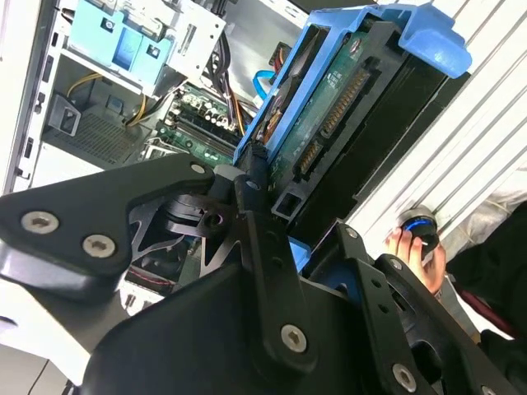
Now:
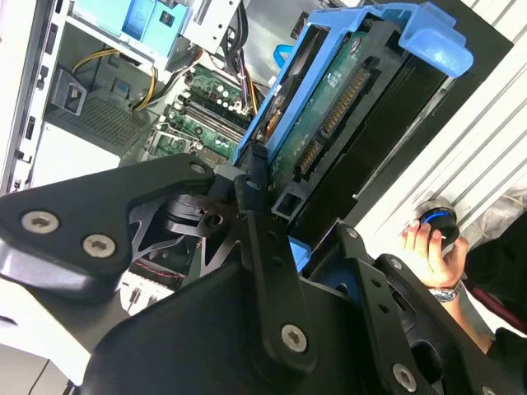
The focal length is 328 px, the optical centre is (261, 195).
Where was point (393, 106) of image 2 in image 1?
moved
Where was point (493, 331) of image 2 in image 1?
[480, 333]
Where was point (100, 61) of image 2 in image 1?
[94, 80]
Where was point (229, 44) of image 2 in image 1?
[214, 66]
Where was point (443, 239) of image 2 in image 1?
[424, 245]
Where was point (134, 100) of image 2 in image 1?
[127, 116]
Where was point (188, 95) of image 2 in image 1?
[178, 111]
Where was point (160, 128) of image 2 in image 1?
[152, 143]
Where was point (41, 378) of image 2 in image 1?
[40, 379]
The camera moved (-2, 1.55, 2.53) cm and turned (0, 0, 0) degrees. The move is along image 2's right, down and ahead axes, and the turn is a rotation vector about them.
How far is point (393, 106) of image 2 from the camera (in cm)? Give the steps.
Same point in image 1: it moved, so can't triangulate
Estimated depth ≈ 11.8 cm
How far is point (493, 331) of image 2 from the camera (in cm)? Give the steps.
Same point in image 1: (480, 333)
Lens distortion: small
Corrected for the turn = (480, 333) rotated by (0, 0, 0) degrees = (480, 333)
Parallax in x = 480 − 493 = -13 px
Pixels from centre = 480 − 261 = 219 px
Depth = (focal length × move right − pixels from centre × move ahead) / parallax = (328 × (-2) − 219 × 2.53) / (-13) = (-656 − 554.07) / (-13) = -1210.07 / (-13) = 93.1 cm
